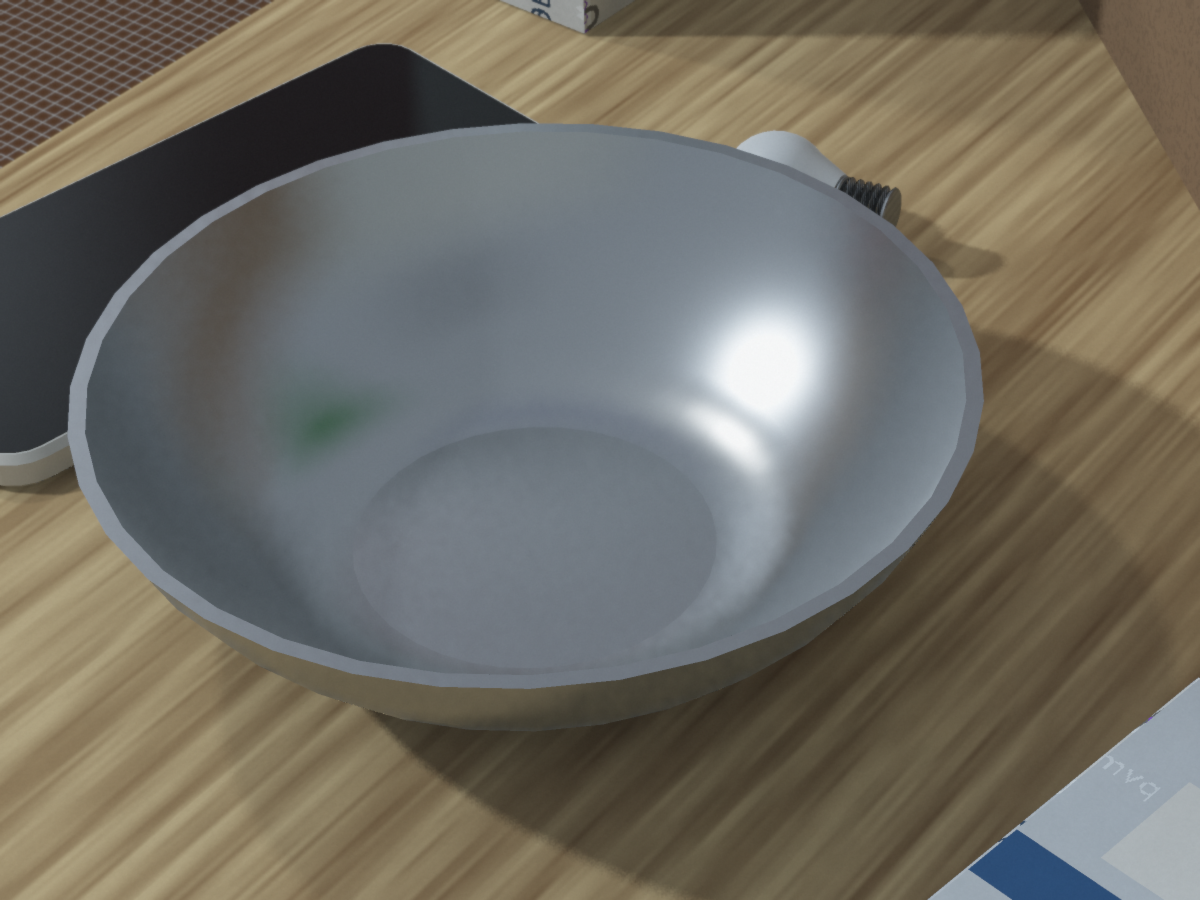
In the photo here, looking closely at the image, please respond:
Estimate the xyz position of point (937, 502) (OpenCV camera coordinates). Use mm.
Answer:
(55, 9, 445)

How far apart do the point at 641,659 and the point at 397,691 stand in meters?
0.067

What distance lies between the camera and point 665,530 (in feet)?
1.649

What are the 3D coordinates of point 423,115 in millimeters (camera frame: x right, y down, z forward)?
(-40, -75, 607)

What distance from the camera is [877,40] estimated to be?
2.110ft

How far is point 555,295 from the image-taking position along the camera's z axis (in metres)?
0.538

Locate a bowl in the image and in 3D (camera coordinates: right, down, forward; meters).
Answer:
[526,420], at (-0.014, -0.006, 0.528)

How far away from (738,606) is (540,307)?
0.085 metres

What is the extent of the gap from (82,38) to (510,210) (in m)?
1.600

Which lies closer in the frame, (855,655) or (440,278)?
(855,655)

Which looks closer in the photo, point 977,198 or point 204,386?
point 204,386

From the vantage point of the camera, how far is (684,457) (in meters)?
0.518

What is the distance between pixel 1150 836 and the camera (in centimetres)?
41.1

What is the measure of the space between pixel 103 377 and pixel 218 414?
3.1 centimetres

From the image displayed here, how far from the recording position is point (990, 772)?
0.459 m

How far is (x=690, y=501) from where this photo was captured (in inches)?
20.03

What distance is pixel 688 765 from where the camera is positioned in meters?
0.462

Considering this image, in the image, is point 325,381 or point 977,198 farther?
point 977,198
